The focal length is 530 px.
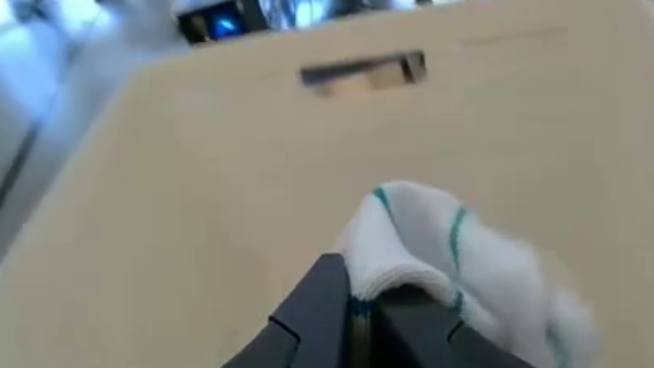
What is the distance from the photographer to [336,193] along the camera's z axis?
40.1 centimetres

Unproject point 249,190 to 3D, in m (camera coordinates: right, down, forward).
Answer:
(-0.061, 0.005, 0.406)

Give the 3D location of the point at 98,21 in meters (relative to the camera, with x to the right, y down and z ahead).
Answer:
(-1.506, -1.065, 3.365)

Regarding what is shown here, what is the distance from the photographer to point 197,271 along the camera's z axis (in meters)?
0.362

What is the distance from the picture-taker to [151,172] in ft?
1.090

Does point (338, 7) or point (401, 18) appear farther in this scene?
point (338, 7)

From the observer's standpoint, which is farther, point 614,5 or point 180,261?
point 180,261

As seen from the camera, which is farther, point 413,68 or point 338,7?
point 338,7

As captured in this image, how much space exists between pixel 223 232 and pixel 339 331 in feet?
1.135

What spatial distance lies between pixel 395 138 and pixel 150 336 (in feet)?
0.661

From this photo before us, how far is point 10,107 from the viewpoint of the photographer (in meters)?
2.810

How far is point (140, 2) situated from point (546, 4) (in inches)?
140.44

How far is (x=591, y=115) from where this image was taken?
0.311m

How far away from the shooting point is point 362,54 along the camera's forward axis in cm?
32.9

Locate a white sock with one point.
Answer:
(458, 276)

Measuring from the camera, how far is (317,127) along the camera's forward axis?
1.197 ft

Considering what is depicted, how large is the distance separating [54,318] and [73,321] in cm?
1.2

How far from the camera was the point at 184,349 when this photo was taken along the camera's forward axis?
33.0cm
